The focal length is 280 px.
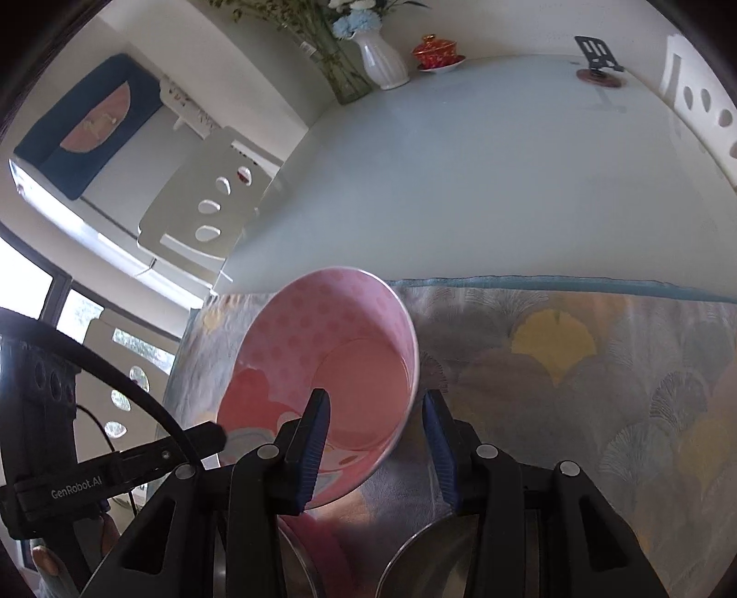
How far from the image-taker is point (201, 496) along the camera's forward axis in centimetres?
6.1

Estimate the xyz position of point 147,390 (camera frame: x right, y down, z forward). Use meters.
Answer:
(-0.433, 0.126, 0.417)

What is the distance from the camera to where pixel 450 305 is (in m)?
0.194

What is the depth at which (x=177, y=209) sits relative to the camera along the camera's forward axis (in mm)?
445

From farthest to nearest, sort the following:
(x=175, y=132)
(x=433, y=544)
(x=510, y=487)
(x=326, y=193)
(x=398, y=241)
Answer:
(x=175, y=132), (x=326, y=193), (x=398, y=241), (x=433, y=544), (x=510, y=487)

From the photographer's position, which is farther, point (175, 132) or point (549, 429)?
point (175, 132)

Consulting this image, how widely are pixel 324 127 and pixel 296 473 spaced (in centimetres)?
67.0

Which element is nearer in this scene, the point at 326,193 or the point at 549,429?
the point at 549,429

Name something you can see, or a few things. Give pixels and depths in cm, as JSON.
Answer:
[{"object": "table", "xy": [483, 175], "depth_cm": 24.2}]

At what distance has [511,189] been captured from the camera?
0.220 metres

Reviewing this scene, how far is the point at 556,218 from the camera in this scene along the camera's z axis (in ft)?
0.614

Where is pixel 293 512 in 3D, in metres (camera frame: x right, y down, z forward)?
(-0.022, 0.052, 0.065)

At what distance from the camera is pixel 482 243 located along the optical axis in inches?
8.27

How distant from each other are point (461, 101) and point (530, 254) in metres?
0.341

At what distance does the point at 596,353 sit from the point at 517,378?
2.16 inches

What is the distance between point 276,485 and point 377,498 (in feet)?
0.396

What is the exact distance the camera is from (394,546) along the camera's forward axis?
0.467 ft

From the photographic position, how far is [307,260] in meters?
0.305
